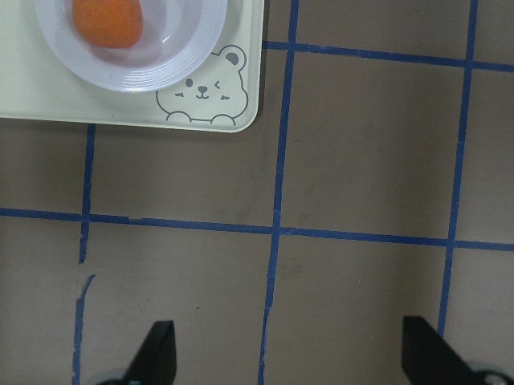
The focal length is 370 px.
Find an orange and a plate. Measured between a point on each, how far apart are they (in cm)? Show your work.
Orange: at (108, 23), depth ~ 40.7 cm
Plate: at (182, 28), depth ~ 46.8 cm
Gap in the image plane ~ 7.2 cm
Depth gap = 46.8 - 40.7 = 6.1 cm
Distance = sqrt(gap in the image plane**2 + depth gap**2) = sqrt(7.2**2 + 6.1**2) = 9.4 cm
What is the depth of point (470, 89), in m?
0.490
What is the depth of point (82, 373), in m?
0.487
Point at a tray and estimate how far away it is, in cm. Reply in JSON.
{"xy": [40, 88], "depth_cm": 46.3}
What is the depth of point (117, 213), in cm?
47.4
